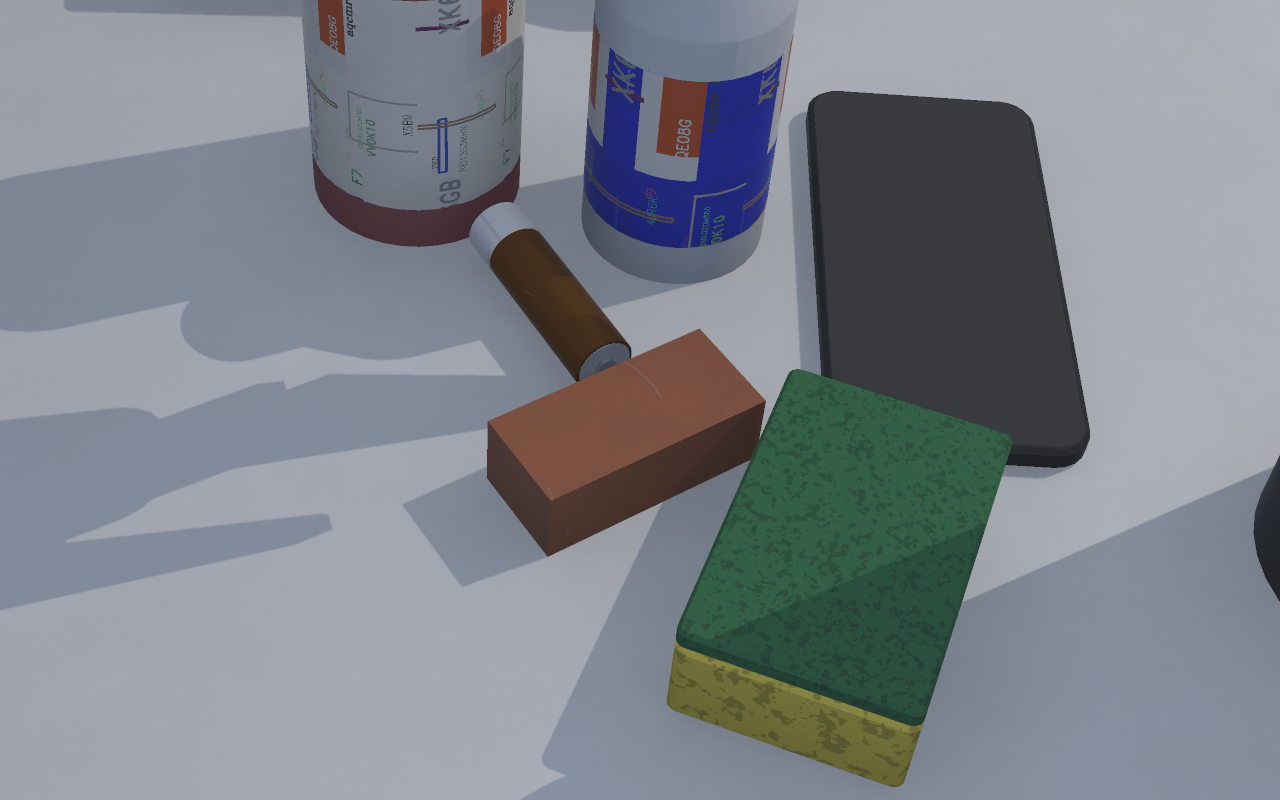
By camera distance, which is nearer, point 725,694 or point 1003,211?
point 725,694

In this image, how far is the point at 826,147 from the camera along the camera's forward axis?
2.026ft

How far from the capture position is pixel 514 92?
0.57m

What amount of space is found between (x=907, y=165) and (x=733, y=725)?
0.22 metres

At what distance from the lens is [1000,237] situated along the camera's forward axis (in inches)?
23.40

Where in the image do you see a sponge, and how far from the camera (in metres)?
(838, 577), 0.469 metres

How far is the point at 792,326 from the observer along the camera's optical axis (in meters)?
0.57

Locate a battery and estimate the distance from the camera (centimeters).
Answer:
[547, 291], 55.2 centimeters

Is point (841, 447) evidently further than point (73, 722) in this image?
Yes

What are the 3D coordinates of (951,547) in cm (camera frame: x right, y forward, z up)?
(7.7, 47.8, -3.7)

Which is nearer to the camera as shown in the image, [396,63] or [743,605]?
[743,605]

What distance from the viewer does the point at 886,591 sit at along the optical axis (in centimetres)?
46.7

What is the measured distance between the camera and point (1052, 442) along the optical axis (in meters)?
0.54

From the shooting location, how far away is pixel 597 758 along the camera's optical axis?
470mm

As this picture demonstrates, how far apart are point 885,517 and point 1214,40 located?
29.3 centimetres

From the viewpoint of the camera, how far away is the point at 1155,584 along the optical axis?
51.8cm

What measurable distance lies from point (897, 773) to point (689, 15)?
0.20 m

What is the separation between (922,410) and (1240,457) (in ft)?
0.35

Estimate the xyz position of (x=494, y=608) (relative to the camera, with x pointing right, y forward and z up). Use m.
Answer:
(-0.038, 0.497, -0.054)
